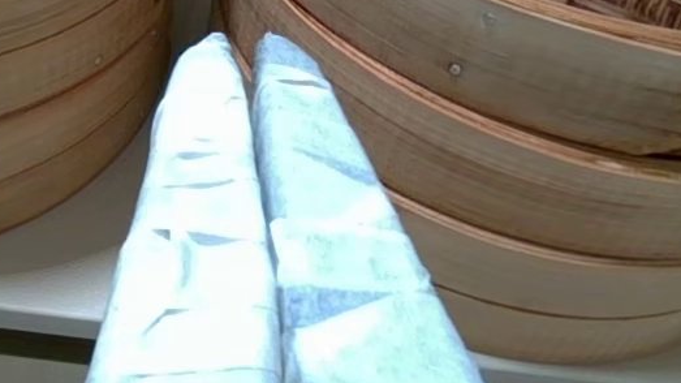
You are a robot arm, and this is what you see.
> If I'm looking through this camera, how far away is the surface at [9, 98]? [centimeters]
29
> From the camera's point of view, is the surface at [638, 358] or the surface at [675, 94] farther away?
surface at [638, 358]
> I need the depth offset of the surface at [606, 261] relative to the surface at [647, 52], please. [centimeters]
6
> In this image, is the surface at [78, 22] over 14 cm away from the camera?
yes
> Work out how far the surface at [672, 298] is from the camera's viewpoint. [centimeters]
34
> From the surface at [606, 261], how far is the surface at [9, 98]? [centimeters]
22
